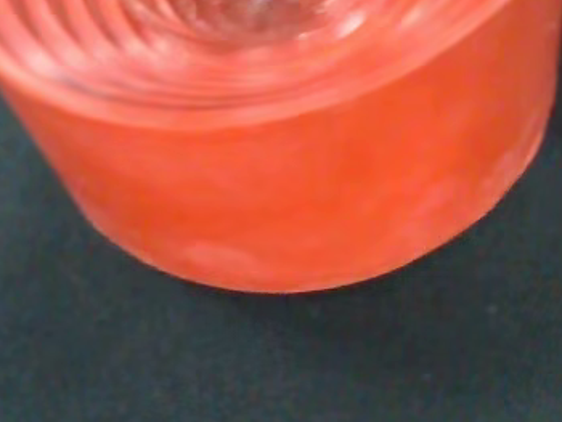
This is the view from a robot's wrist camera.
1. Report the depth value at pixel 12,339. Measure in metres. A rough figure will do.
approximately 0.16 metres
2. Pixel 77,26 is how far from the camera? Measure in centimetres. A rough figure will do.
approximately 15 centimetres
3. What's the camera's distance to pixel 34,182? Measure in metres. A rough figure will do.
approximately 0.18 metres
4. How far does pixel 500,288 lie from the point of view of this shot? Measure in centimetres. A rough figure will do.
approximately 16 centimetres
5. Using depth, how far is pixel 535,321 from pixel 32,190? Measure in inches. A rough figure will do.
approximately 4 inches
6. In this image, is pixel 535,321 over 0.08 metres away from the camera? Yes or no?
yes
